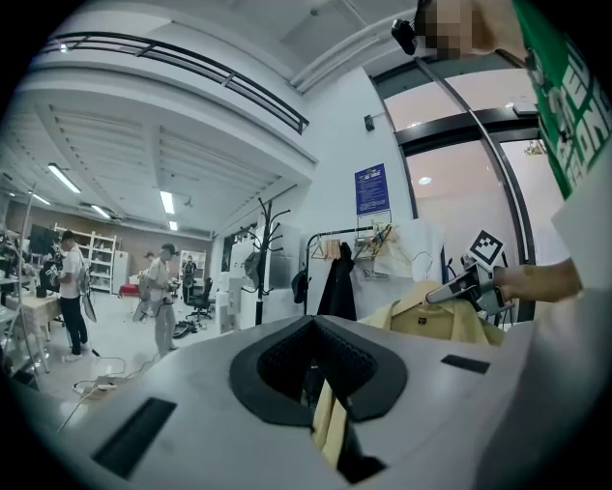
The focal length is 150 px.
range to the shirt near (422, 322): 10.4 inches
lens-to-spot at pixel (430, 179) distance: 42.1 inches
Distance (the shirt near (422, 322), the spot at pixel (335, 311)): 26.6 inches
3D dist the spot at pixel (309, 175) to the spot at pixel (313, 286): 53.7 inches
the spot at pixel (309, 175) z distance from camera: 69.6 inches
viewer distance to the spot at pixel (433, 196): 40.9 inches
the spot at pixel (433, 196) ↔ the spot at pixel (337, 255) distance: 42.8 inches
